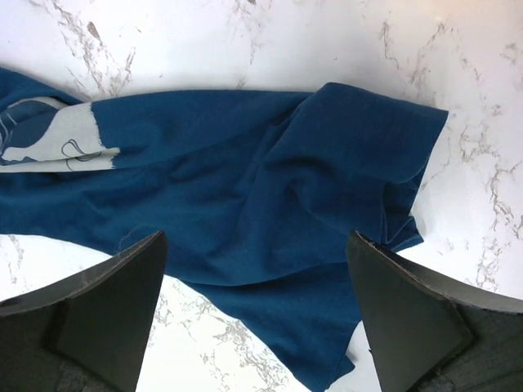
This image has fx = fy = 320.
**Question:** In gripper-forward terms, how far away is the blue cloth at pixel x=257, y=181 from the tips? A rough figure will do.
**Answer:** 6 centimeters

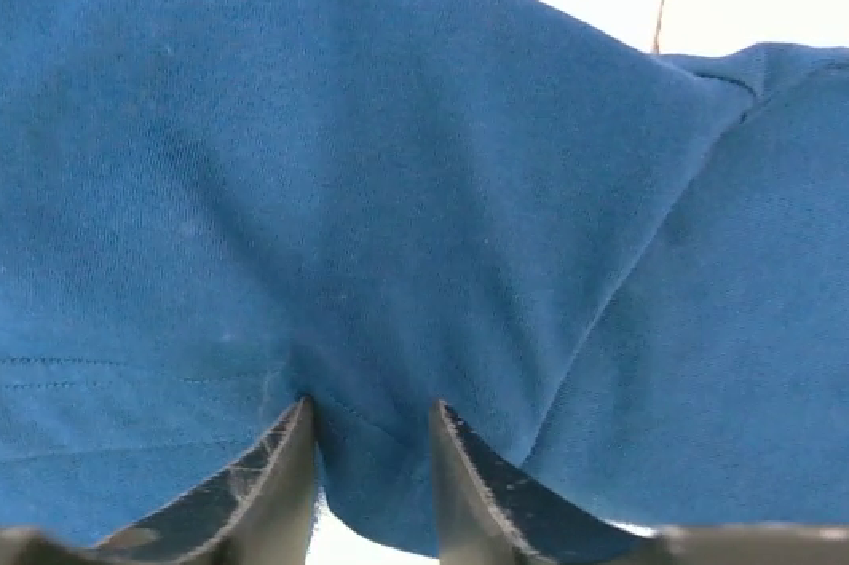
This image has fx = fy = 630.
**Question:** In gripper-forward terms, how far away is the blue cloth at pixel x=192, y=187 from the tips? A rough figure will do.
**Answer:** 3 centimeters

